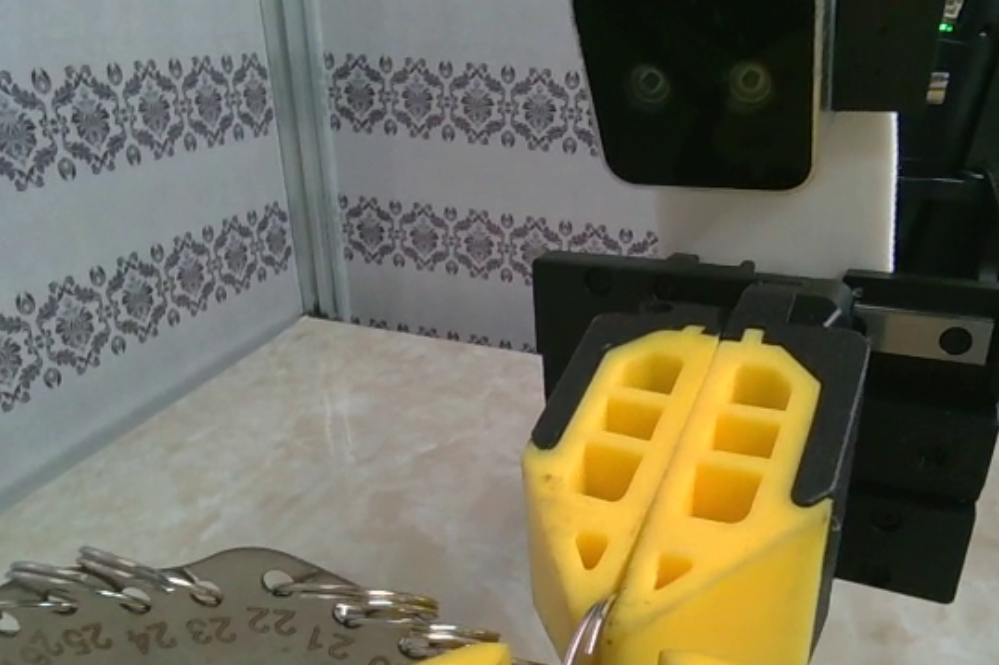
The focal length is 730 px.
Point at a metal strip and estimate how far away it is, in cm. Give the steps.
Pixel: (288, 0)
Opposite edges: (280, 144), (328, 138)
Apparent size = √((328 − 280)² + (144 − 138)²) = 48 px
True size ≈ 4.6 cm
Depth = focal length × true size / apparent size = 730 × 4.6 / 48 = 70.0 cm
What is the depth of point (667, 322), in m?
0.14
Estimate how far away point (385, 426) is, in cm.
56.2
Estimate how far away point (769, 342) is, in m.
0.13
